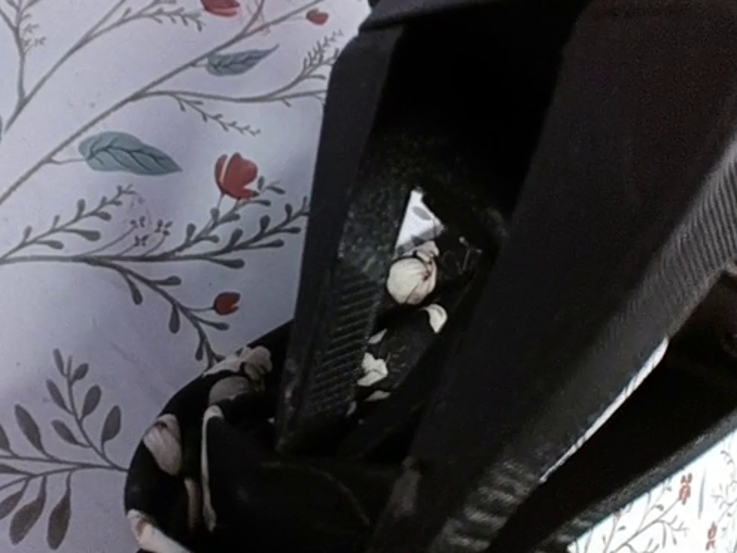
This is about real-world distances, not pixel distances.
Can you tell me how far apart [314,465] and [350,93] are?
0.176 feet

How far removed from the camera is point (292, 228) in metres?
0.122

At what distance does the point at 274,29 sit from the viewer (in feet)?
0.429

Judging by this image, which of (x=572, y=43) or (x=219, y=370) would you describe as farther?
(x=219, y=370)

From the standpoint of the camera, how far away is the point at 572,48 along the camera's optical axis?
0.041 m

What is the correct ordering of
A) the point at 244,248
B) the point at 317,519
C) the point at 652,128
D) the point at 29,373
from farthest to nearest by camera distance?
the point at 244,248 > the point at 29,373 > the point at 317,519 > the point at 652,128

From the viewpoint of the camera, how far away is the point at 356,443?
67 millimetres

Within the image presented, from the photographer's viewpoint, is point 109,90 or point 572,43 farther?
point 109,90

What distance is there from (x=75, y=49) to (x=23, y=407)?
81 mm

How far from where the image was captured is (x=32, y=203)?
8.9cm

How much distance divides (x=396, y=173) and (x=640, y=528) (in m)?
0.206

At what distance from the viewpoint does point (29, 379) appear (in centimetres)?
8.2

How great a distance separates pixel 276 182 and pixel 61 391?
69mm

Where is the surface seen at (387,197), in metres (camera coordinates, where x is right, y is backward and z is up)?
(0.003, -0.070, 0.011)

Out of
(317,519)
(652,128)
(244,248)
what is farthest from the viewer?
(244,248)

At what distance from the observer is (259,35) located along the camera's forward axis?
128 millimetres

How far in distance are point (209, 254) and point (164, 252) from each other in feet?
0.033

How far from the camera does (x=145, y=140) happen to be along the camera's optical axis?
4.13 inches

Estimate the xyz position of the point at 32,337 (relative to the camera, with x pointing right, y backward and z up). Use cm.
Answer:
(-6.6, -8.4, -1.2)

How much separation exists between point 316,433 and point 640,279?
5.0 centimetres

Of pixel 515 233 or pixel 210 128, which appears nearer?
pixel 515 233

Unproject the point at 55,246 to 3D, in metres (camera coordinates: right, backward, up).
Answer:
(-0.064, -0.090, 0.006)

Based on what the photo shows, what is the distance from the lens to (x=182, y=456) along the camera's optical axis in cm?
7.8
